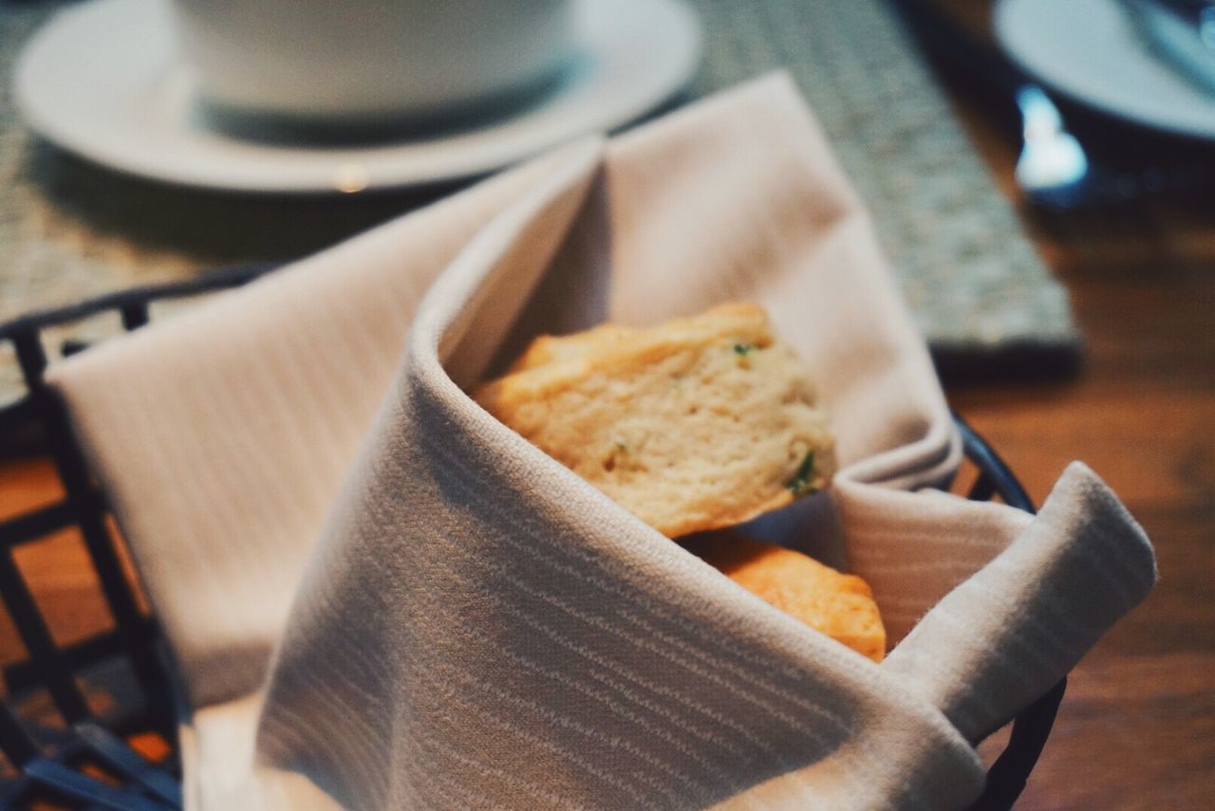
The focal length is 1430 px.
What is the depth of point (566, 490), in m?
0.21
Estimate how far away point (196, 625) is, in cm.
29.1
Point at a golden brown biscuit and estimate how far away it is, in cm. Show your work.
Location: (675, 415)
Edges: (482, 386), (832, 442)
Size in pixels = √((832 - 482)² + (442 - 386)²) = 354 px
Physical size ≈ 6.3 cm
Distance = focal length × physical size / size in pixels = 1430 × 6.3 / 354 = 25.4 cm
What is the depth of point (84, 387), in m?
0.29
